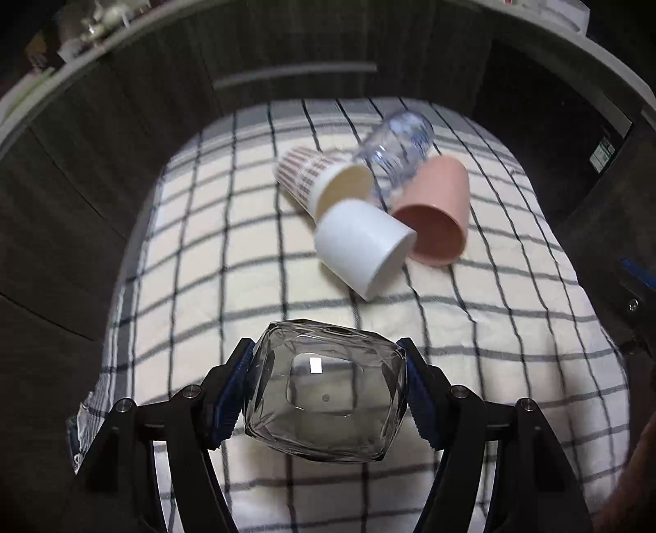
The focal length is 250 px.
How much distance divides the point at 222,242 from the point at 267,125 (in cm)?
23.3

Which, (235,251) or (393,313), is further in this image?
(235,251)

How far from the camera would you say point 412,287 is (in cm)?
22.1

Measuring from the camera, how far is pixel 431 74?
2.031 ft

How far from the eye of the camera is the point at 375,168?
0.744 feet

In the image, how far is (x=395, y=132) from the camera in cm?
22.8

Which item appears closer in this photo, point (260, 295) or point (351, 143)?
point (260, 295)

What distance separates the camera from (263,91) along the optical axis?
70.5 centimetres

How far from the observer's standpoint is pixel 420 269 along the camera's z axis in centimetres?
23.0

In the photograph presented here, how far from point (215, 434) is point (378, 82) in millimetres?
993

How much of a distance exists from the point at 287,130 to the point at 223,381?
14.59 inches

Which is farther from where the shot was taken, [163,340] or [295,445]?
[163,340]

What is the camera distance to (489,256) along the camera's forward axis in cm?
23.3

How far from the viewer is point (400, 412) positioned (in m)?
0.08

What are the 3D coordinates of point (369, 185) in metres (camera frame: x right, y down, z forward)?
(0.042, -0.089, 0.231)

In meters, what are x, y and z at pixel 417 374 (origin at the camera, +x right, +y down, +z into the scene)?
(0.034, 0.035, 0.083)

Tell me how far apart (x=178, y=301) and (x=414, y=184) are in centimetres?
25.2

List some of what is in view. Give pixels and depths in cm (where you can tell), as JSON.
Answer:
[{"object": "white cup", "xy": [363, 244], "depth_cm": 17.4}, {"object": "pink cup", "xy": [435, 211]}, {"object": "striped paper cup", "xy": [322, 181], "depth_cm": 20.0}, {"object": "clear faceted glass cup", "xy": [326, 390]}, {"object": "clear printed tumbler", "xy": [396, 152]}]
